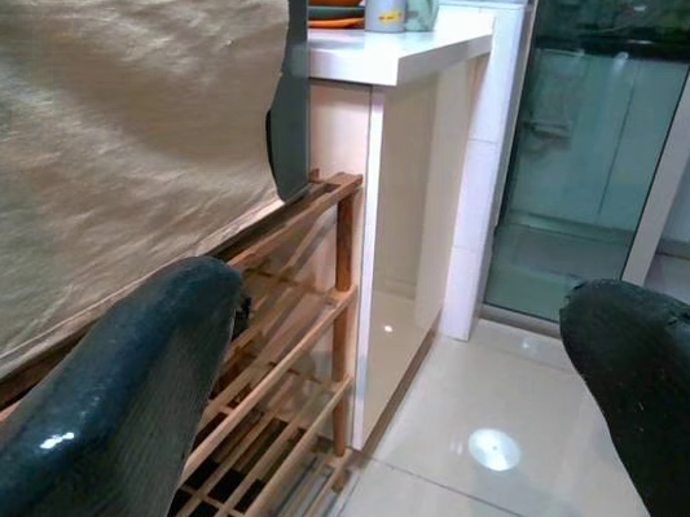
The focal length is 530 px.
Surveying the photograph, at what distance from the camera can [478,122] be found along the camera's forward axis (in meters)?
1.10

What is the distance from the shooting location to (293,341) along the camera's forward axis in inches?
29.91

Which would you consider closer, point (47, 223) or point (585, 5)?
point (47, 223)

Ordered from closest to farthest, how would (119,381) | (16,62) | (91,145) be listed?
(119,381) → (16,62) → (91,145)

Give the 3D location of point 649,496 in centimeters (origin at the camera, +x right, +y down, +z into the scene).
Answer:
(4.6, 3.6, 7.9)

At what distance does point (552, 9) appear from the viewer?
1072mm

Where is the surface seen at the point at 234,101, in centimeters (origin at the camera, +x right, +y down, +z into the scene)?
(-9.6, -13.6, 45.3)

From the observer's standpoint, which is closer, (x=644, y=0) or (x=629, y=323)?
(x=629, y=323)

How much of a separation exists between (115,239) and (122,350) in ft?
1.13

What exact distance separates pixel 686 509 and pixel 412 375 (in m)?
1.17

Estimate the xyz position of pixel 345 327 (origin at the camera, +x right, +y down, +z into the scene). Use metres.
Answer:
(0.000, 0.109, 0.835)

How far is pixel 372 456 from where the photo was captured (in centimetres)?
104.1

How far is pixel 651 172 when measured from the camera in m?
1.12

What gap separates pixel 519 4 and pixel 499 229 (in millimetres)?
537

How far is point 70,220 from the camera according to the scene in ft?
1.13

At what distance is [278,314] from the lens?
71.1 centimetres

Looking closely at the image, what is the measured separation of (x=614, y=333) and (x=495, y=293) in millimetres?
1358

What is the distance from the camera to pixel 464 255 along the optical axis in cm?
122.9

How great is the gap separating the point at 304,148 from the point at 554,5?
778 mm

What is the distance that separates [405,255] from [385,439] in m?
0.40

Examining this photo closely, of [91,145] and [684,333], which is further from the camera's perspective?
[91,145]

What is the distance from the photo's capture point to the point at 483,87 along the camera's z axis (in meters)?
1.07

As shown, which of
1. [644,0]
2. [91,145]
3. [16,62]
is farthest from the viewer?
[644,0]
